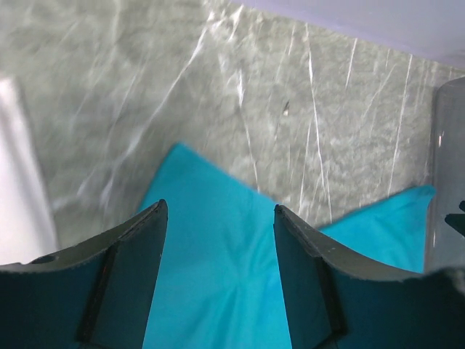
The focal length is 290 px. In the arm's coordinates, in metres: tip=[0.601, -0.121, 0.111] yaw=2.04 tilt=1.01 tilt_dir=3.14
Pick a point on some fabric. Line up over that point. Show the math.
Fabric: at (219, 294)
Where the gripper would land: (158, 195)
Offset right in the picture ≈ 0.056 m
Offset up in the picture ≈ -0.092 m
Picture right, in the arm's axes = (cos(yaw), sin(yaw)) = (cos(2.04), sin(2.04)) = (-0.452, 0.892)
Picture up, in the arm's axes = (-sin(yaw), cos(yaw)) = (-0.892, -0.452)
Move = offset right × picture right + offset up × picture up = 0.056 × (-0.452, 0.892) + (-0.092) × (-0.892, -0.452) = (0.057, 0.092) m
Goal = tip + move = (0.601, -0.121) + (0.057, 0.092) = (0.658, -0.029) m
Length of the move = √(0.057² + 0.092²) = 0.108 m
Already lined up (within 0.02 m)? 0.108 ≥ 0.02, so no
